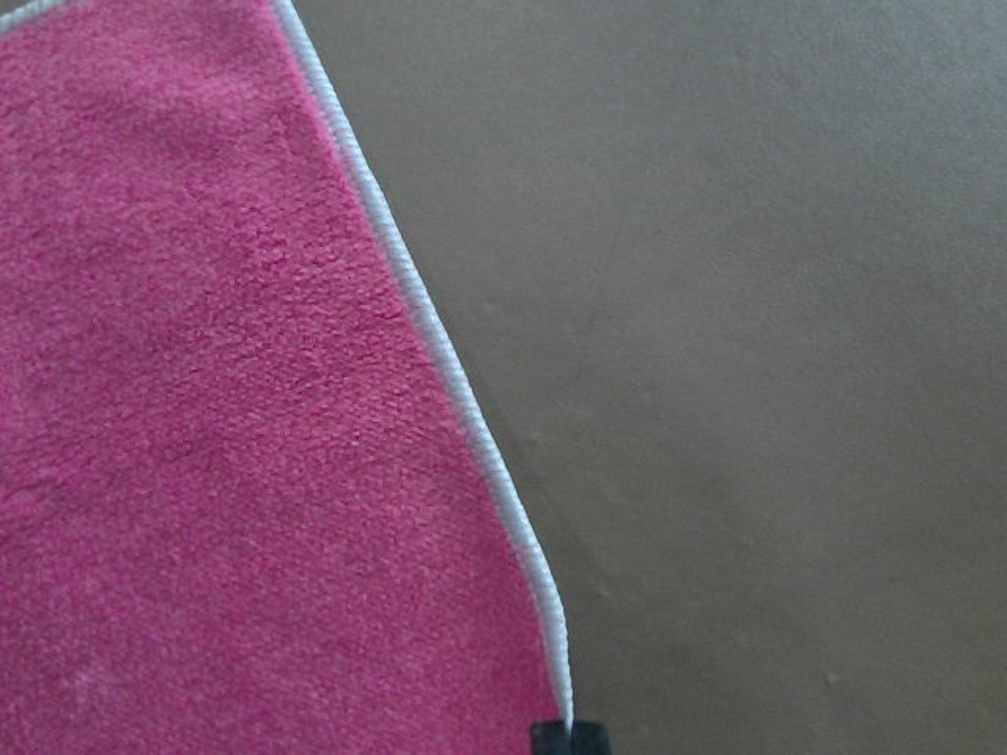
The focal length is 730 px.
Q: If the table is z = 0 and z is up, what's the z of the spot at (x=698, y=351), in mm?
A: 0
